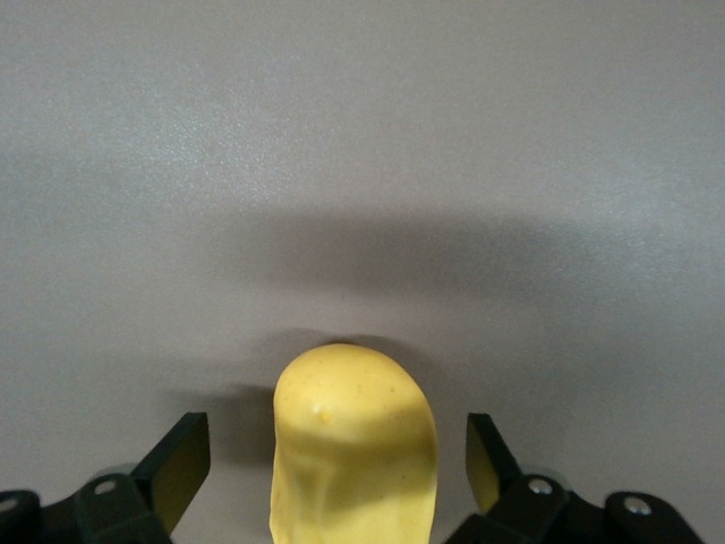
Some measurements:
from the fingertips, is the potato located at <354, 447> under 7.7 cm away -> Yes
